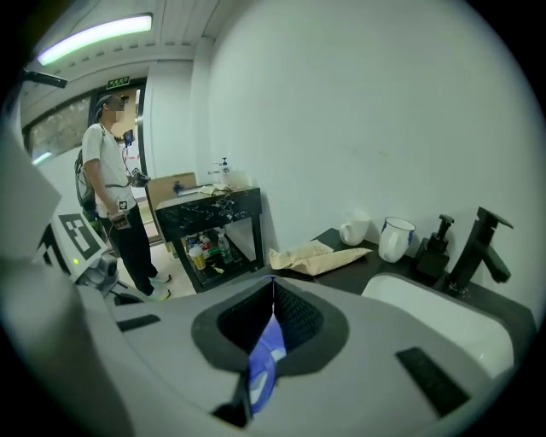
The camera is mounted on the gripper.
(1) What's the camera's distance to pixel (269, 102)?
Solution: 19.1 inches
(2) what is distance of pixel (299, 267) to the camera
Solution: 9.2 inches
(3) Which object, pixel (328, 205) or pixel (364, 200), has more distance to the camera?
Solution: Pixel (328, 205)
